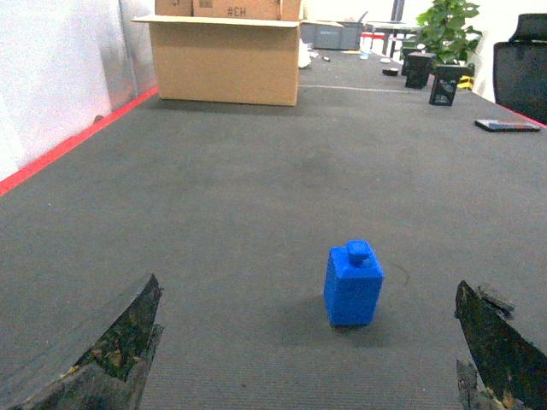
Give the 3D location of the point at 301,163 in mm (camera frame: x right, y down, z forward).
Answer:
(40, -107, 736)

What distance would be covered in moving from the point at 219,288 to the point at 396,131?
0.74 metres

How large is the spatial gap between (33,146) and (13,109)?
0.09 m

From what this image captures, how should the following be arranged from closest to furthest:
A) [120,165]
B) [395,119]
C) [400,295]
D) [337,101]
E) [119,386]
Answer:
[119,386] → [400,295] → [120,165] → [395,119] → [337,101]

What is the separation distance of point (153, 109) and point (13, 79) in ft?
1.34

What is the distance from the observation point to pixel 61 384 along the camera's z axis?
0.06 metres

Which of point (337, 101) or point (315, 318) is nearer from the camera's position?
point (315, 318)

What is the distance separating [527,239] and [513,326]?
1.775ft

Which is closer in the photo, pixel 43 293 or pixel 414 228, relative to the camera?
pixel 43 293

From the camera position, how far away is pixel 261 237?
0.50 meters

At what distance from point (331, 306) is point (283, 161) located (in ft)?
1.44

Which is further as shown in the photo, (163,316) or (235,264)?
(235,264)

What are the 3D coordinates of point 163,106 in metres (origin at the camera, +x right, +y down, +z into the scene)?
(-0.368, -0.333, 1.068)

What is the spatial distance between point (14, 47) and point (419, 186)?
0.81 meters

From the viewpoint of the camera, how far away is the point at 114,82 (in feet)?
3.30

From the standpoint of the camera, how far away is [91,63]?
0.89m

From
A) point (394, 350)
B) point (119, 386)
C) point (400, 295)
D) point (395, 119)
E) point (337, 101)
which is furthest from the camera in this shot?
point (337, 101)

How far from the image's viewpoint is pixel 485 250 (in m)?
0.49

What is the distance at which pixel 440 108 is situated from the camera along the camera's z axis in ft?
3.98

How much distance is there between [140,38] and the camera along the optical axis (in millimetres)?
1176

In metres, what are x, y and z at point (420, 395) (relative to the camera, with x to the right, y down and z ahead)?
(0.122, 0.161, 0.304)

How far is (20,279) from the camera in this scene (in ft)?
1.33

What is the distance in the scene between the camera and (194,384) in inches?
12.04
